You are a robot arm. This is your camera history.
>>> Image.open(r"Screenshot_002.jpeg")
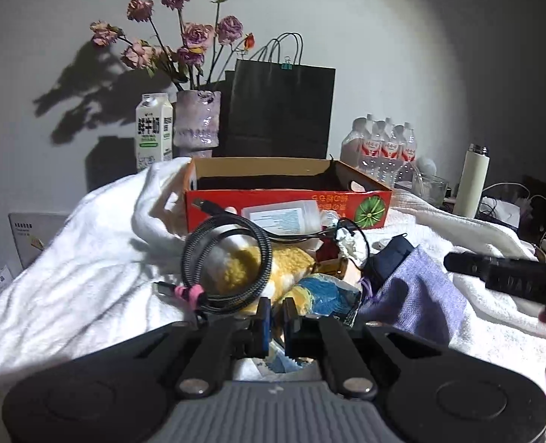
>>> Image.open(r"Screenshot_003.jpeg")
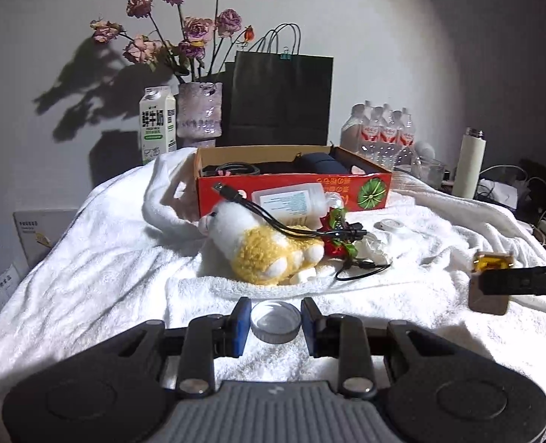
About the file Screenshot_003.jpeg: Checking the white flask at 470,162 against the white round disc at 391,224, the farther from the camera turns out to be the white flask.
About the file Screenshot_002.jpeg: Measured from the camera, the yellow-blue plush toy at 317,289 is 7.3 inches away.
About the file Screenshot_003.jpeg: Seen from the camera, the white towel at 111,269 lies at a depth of 11.1 inches.
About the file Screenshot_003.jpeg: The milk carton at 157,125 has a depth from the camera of 23.3 inches.
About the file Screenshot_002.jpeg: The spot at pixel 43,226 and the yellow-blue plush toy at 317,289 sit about 43.9 inches from each other.
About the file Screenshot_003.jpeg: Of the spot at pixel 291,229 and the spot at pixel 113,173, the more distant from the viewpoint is the spot at pixel 113,173.
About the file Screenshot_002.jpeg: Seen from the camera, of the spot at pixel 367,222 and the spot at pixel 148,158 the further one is the spot at pixel 148,158.
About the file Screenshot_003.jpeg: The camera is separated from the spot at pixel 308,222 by 12.1 inches.
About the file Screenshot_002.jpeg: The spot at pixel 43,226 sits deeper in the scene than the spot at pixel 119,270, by 21.0 inches.
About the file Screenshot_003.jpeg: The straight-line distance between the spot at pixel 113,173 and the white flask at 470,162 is 40.5 inches.
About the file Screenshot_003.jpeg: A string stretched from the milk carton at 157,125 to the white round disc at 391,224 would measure 21.3 inches.
